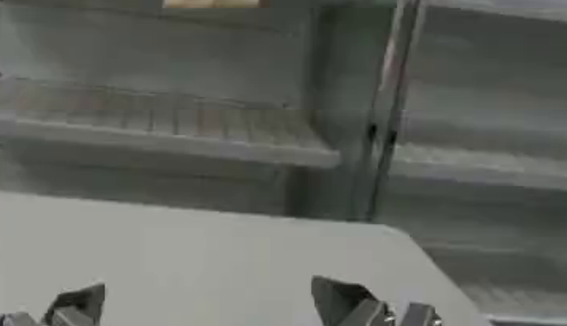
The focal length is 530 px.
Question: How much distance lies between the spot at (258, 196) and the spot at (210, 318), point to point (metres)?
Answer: 1.12m

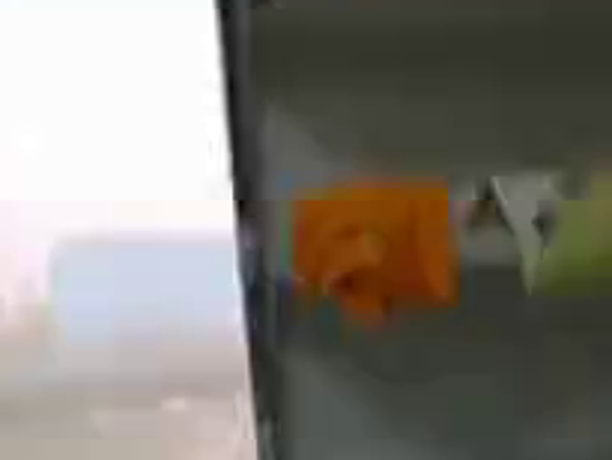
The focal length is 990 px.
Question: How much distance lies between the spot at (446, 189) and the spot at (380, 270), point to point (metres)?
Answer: 0.13m

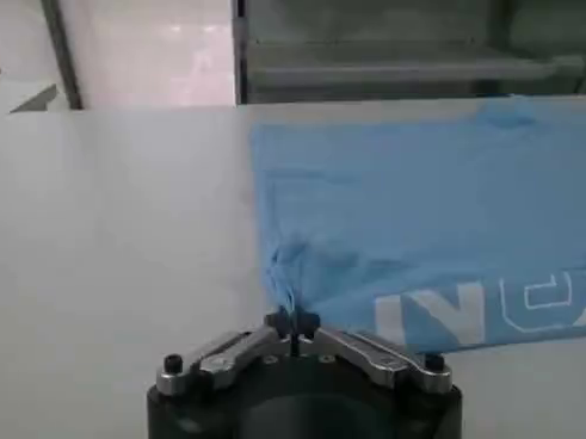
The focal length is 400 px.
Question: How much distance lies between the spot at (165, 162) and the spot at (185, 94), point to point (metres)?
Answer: 1.36m

